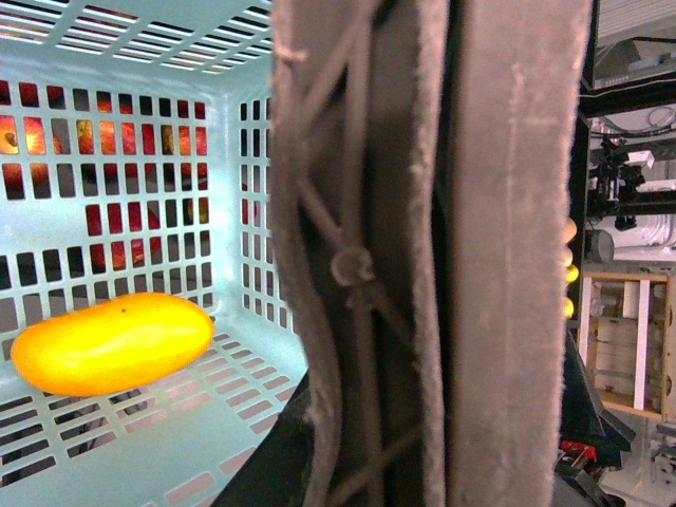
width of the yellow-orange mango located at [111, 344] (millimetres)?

Probably around 57 millimetres.

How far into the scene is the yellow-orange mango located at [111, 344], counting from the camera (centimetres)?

Roughly 25.1 centimetres.

